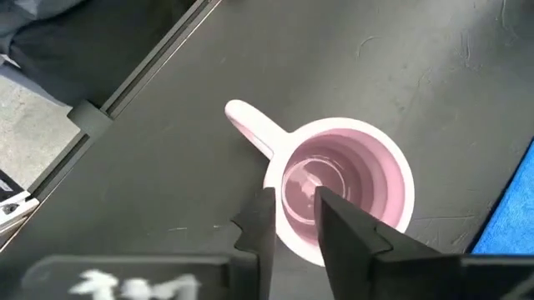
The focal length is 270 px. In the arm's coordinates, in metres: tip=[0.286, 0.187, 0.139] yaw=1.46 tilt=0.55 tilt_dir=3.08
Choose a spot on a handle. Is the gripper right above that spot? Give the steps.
Handle: at (256, 126)
Going straight down, the gripper lands at: (285, 201)
Gap right in the picture ≈ -0.019 m
Gap up in the picture ≈ 0.044 m
Picture right, in the arm's axes = (cos(yaw), sin(yaw)) = (cos(1.46), sin(1.46)) = (0.111, 0.994)
Picture up, in the arm's axes = (-sin(yaw), cos(yaw)) = (-0.994, 0.111)
Move = gap right × picture right + gap up × picture up = -0.019 × (0.111, 0.994) + 0.044 × (-0.994, 0.111) = (-0.046, -0.014) m
New position = tip + move = (0.286, 0.187) + (-0.046, -0.014) = (0.240, 0.173) m
Distance to move = √((-0.046)² + (-0.014)²) = 0.048 m
Lined up (within 0.02 m)? 0.048 ≥ 0.02, so no
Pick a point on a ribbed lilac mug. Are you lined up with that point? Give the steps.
Ribbed lilac mug: at (336, 154)
Going straight down, the gripper lands at: (285, 201)
Gap right in the picture ≈ 0.039 m
Gap up in the picture ≈ 0.037 m
Picture right, in the arm's axes = (cos(yaw), sin(yaw)) = (cos(1.46), sin(1.46)) = (0.111, 0.994)
Picture up, in the arm's axes = (-sin(yaw), cos(yaw)) = (-0.994, 0.111)
Move = gap right × picture right + gap up × picture up = 0.039 × (0.111, 0.994) + 0.037 × (-0.994, 0.111) = (-0.032, 0.043) m
New position = tip + move = (0.286, 0.187) + (-0.032, 0.043) = (0.254, 0.230) m
Distance to move = √((-0.032)² + 0.043²) = 0.054 m
Lined up (within 0.02 m)? 0.054 ≥ 0.02, so no
